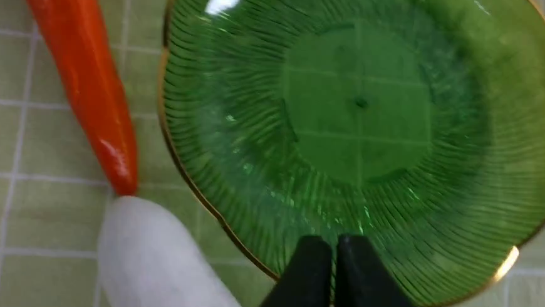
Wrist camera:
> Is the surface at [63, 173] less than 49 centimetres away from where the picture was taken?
Yes.
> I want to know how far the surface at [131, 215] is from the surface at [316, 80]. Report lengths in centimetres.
14.4
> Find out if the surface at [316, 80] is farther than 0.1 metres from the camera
Yes.
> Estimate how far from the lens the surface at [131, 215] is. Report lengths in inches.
11.1
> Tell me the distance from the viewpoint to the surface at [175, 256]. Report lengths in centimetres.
27.3
